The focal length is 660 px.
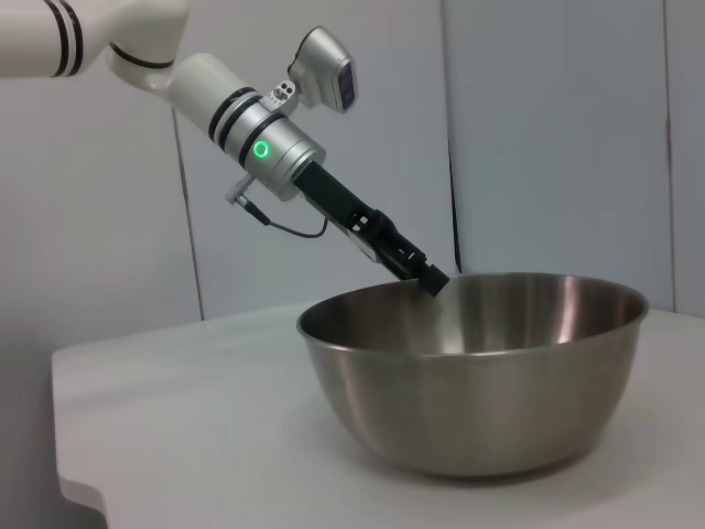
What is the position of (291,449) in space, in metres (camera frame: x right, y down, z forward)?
(-0.047, 0.125, 0.459)

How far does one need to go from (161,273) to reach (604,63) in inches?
23.30

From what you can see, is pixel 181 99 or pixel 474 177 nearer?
pixel 181 99

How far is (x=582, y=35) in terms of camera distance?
77.7 centimetres

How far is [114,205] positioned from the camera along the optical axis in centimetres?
83.3

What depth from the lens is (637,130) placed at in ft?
2.38

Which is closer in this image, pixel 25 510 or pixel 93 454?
pixel 93 454

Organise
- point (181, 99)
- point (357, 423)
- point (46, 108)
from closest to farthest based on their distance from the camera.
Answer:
1. point (357, 423)
2. point (181, 99)
3. point (46, 108)

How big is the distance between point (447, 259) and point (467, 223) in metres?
0.07

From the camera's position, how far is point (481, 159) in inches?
38.70

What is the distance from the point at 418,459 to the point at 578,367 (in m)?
0.10

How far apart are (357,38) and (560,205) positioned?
37.2 cm

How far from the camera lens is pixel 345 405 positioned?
1.309 ft

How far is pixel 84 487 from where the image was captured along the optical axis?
43.3 centimetres

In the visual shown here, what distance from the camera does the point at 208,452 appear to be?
1.533 ft

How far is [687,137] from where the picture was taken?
0.67 metres

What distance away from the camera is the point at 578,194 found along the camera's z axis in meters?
0.82

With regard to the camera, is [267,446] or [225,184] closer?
[267,446]

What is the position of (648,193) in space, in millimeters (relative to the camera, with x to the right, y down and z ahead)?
(310, -78, 725)

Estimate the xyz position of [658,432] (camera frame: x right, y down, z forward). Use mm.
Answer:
(191, 107, 433)

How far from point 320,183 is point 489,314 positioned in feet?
0.56

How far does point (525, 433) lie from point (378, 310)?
188mm

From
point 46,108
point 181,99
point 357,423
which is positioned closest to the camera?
point 357,423
